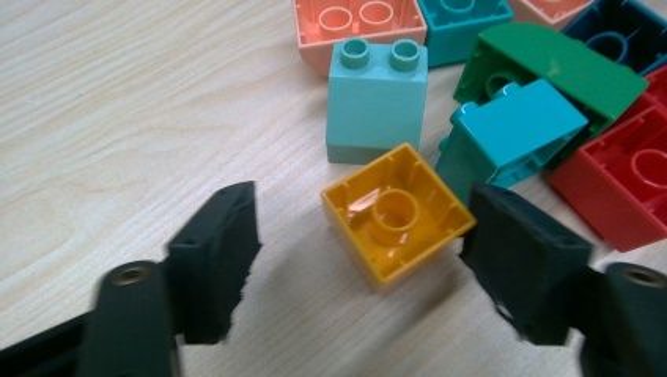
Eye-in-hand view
### Please tell me the depth of the teal brick seen at (510, 131) as seen from the camera. Use metres. Round it.
0.10 m

### Depth of the light-blue brick seen at (378, 98) from the viewer (metres)? Round it.
0.11 m

### If I'm looking through this camera, how far away is the point at (291, 135) (metres)? Round it.
0.14 m

### Depth of the point at (194, 189) from the viewer (metres)? Round it.
0.13 m

### Please report the distance between the lens and the yellow-orange brick seen at (394, 212). Use metres. Round it.
0.09 m

